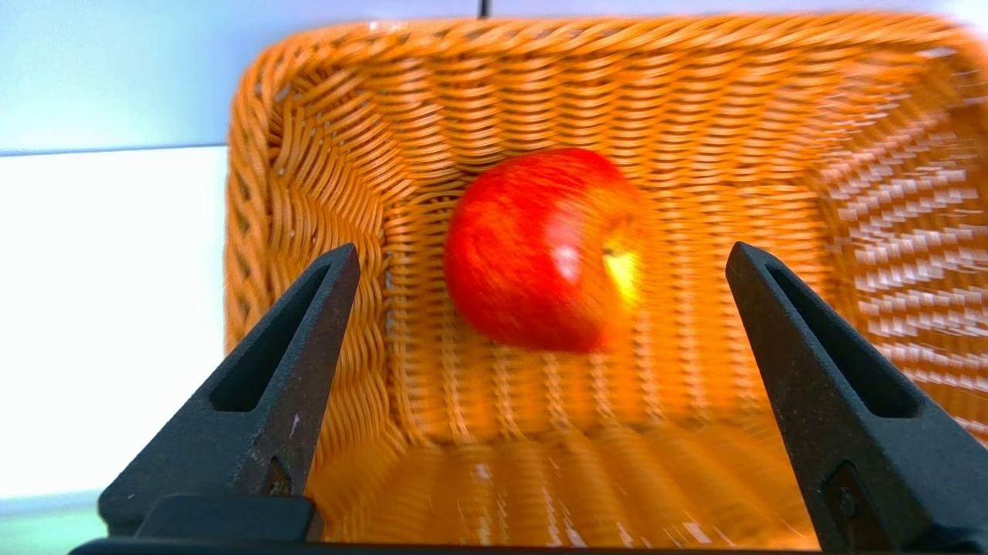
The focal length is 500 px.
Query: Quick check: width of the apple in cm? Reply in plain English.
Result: Maybe 7.6 cm.
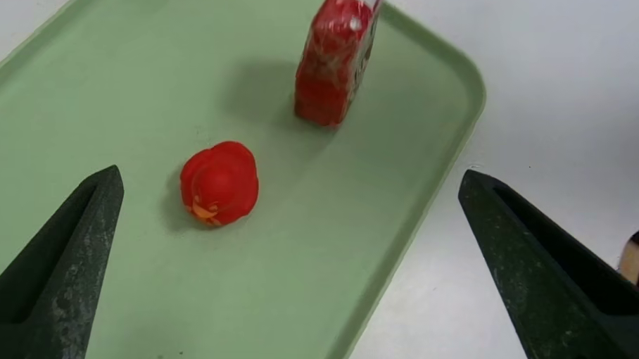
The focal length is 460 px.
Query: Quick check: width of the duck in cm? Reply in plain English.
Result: Maybe 4.5 cm.
